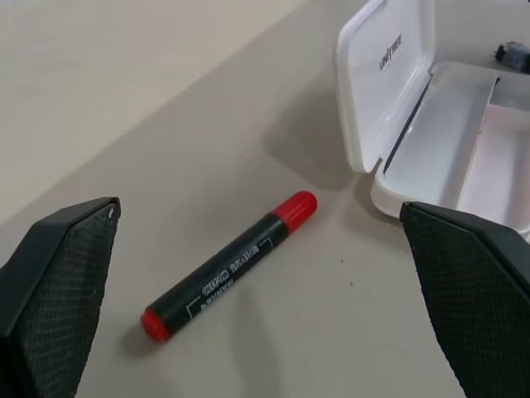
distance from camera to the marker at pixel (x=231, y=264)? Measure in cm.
20.7cm
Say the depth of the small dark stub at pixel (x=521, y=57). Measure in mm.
353mm
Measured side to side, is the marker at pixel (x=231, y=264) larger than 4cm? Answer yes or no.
no
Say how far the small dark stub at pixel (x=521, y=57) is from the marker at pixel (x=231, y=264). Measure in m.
0.323m
